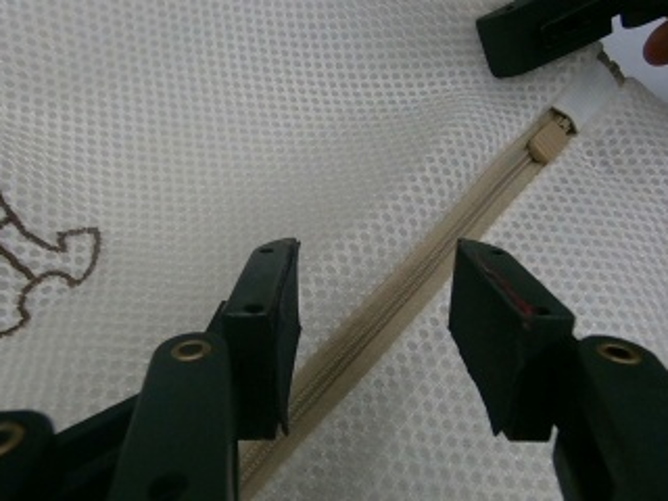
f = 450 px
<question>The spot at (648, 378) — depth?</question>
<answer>It's 6.3 centimeters away.</answer>
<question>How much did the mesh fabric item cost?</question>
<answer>I can't tell its price from the photo.</answer>
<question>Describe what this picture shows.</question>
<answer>A dark gripper is held over white mesh fabric that has a beige zipper running diagonally across it and a brown outline design at the left.</answer>
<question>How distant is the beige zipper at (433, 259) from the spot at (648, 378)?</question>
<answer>It's about 9.5 centimeters.</answer>
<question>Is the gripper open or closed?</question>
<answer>The gripper is open, with a wide gap between its jaws.</answer>
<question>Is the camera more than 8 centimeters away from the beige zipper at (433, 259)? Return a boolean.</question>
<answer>True</answer>
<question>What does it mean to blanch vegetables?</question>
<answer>Boil them briefly, then cool them in ice water.</answer>
